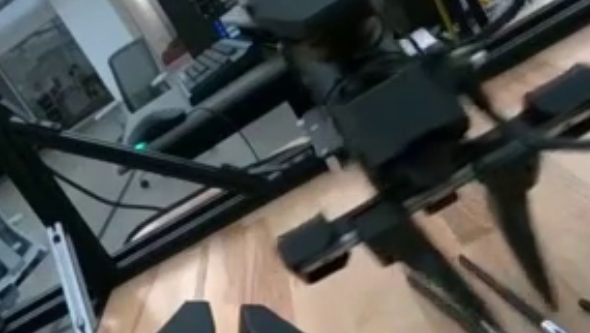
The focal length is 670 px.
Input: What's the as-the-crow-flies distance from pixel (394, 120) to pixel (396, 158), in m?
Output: 0.023
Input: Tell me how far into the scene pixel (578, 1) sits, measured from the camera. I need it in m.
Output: 0.794
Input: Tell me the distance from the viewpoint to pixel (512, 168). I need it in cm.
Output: 35.5
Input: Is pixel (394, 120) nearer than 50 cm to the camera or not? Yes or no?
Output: Yes.
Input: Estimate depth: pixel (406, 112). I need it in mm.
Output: 332
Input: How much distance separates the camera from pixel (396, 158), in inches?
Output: 13.7
